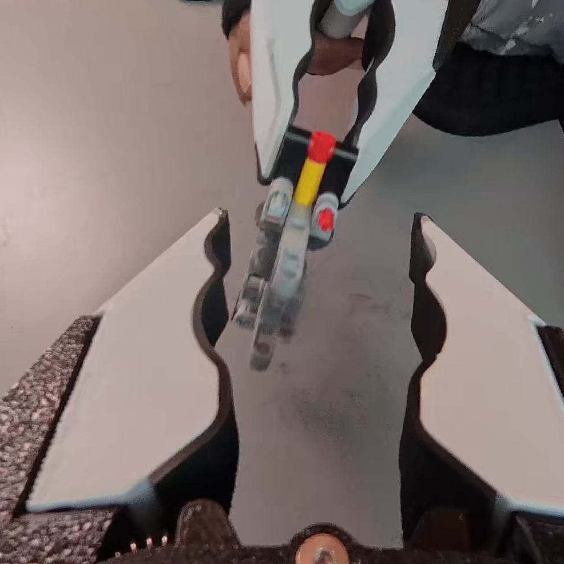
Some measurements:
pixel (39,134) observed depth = 29.8 cm
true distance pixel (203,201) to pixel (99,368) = 20.0 cm
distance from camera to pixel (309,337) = 22.7 cm
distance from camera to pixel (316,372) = 21.7 cm
